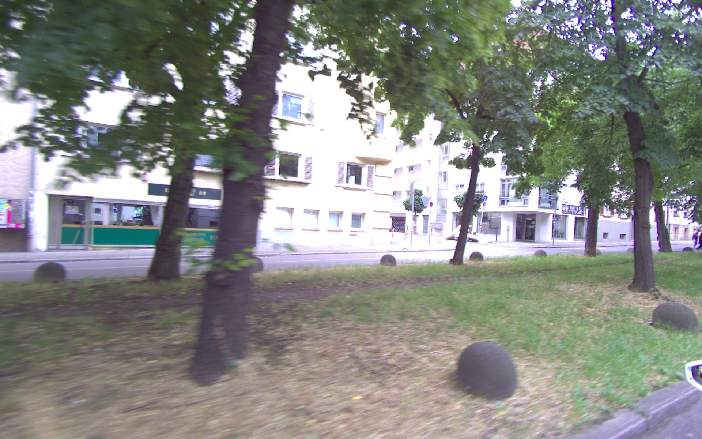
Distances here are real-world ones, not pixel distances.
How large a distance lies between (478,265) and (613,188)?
5899 millimetres

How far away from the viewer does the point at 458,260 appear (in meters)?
10.9

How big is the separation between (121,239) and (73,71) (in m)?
15.3

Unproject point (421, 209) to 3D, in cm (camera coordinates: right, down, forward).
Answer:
(762, -132, 4024)

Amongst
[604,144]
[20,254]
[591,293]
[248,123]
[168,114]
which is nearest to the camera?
[248,123]

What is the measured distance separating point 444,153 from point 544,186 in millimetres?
15861

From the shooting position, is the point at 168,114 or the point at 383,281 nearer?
the point at 168,114

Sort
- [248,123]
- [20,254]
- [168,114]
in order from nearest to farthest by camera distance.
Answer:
[248,123] < [168,114] < [20,254]

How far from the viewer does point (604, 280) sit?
7.74 m

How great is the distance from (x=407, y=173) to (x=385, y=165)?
78.2ft

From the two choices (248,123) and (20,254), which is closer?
(248,123)

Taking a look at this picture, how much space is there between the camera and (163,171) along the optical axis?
3516 mm

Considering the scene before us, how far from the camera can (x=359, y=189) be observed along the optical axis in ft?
69.1

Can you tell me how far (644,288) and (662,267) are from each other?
4.86 metres

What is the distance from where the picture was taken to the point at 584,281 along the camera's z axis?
24.4 ft

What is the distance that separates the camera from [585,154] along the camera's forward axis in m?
11.1

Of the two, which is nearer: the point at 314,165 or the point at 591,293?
the point at 591,293

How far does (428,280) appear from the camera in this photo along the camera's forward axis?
23.8 feet

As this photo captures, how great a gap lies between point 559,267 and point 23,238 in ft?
60.2

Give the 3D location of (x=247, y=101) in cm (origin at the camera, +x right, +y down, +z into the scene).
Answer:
(-82, -90, 279)

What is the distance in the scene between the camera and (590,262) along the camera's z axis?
11847 millimetres

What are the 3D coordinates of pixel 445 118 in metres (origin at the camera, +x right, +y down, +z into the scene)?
(0.95, -1.02, 3.69)

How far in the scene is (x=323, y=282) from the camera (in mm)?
7056
